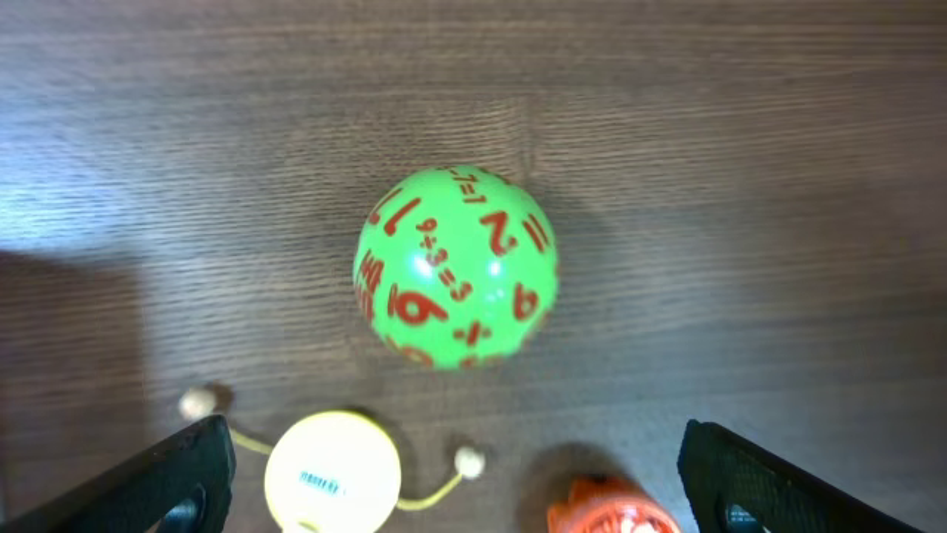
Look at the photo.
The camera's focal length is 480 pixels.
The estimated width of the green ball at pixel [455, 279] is 6.0 centimetres.
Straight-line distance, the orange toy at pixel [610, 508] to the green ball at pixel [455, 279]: 11.5 centimetres.
